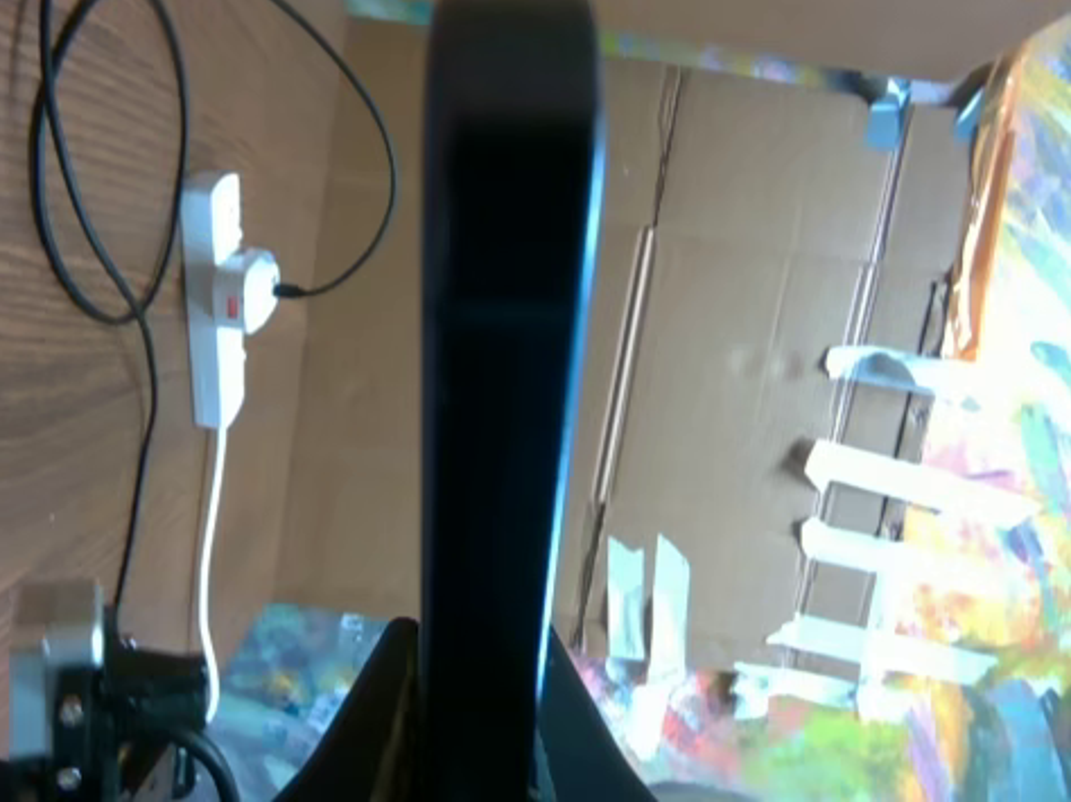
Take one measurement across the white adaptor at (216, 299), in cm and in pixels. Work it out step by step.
Actual span ≈ 6.4 cm
Edges: (186, 302), (274, 296)
Span in the image = √((274 - 186)² + (302 - 296)²) = 88 px
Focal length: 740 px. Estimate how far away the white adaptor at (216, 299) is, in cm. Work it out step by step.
Distance from the camera = focal length × actual span / span in the image = 740 × 6.4 / 88 = 53.8 cm
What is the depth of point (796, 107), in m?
0.955
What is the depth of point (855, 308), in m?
0.984
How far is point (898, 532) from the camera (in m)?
1.020
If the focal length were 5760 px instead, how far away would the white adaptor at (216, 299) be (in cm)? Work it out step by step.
Distance from the camera = focal length × actual span / span in the image = 5760 × 6.4 / 88 = 418.9 cm
